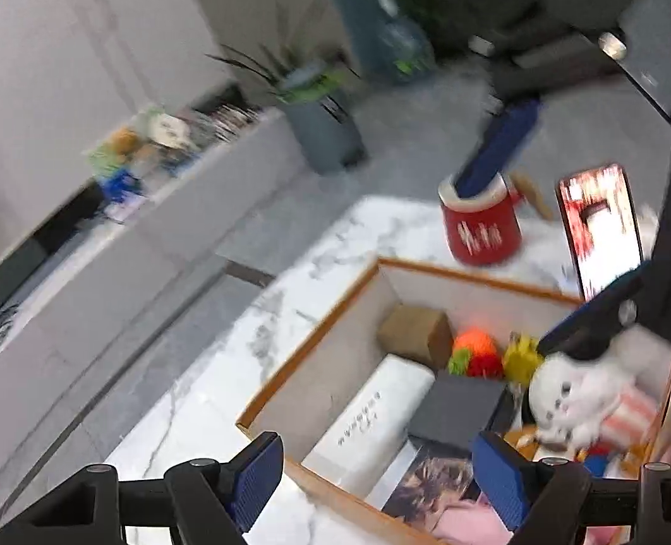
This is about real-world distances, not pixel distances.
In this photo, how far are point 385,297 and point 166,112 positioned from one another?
1712 mm

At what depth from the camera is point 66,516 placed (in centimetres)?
7.4

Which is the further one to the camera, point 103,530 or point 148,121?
point 148,121

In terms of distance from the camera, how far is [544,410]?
0.32 m

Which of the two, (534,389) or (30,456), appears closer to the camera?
(534,389)

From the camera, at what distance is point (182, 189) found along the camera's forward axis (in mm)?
1736

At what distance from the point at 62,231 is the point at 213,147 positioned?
714 millimetres

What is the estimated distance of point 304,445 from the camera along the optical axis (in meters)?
0.42

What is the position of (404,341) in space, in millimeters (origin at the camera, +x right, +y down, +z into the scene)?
(66, 66, 446)

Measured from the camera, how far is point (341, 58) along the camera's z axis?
2.34 m

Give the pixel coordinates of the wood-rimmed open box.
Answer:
(314, 343)

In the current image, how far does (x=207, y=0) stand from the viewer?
178.1cm

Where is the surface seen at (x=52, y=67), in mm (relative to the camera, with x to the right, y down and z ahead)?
(-1099, -814, 1456)

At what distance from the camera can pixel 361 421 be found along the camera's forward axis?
1.404 feet

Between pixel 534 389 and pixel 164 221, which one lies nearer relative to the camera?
pixel 534 389

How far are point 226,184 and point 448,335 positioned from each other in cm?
157.4

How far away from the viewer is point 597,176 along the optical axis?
1.154ft

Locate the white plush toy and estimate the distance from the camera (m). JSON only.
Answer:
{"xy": [574, 393], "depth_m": 0.304}

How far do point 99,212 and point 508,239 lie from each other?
1.75 m
